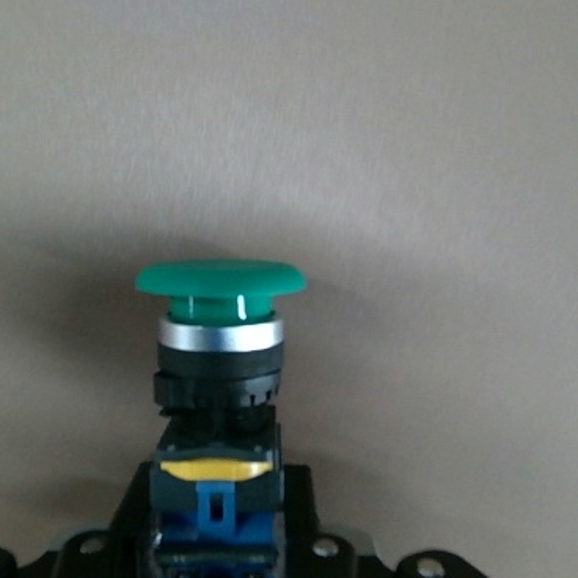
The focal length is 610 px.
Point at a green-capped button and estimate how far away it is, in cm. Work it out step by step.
Position in the image: (209, 291)
Edges: (148, 292), (291, 292)
Apparent span = 291 - 148 = 143 px
Actual span: about 3.1 cm
Depth = focal length * actual span / apparent span = 610 * 3.1 / 143 = 13.2 cm
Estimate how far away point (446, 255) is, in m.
0.164
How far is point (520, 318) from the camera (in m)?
0.167
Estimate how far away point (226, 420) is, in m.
0.131
